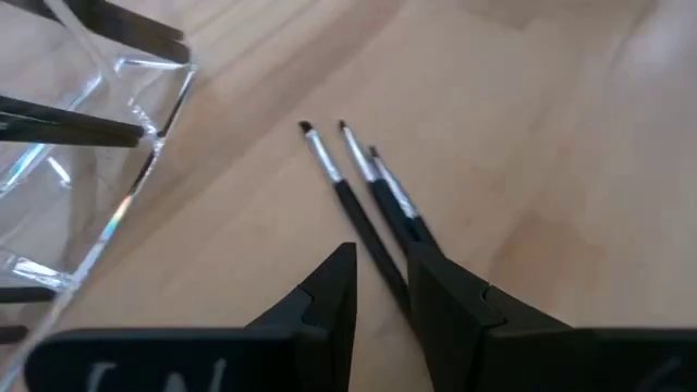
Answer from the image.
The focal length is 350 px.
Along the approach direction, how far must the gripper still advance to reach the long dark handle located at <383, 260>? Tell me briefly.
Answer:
0.016 m ahead.
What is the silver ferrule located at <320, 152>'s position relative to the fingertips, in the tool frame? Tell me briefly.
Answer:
0.024 m to the left, 0.022 m up and 0.056 m forward to get there.
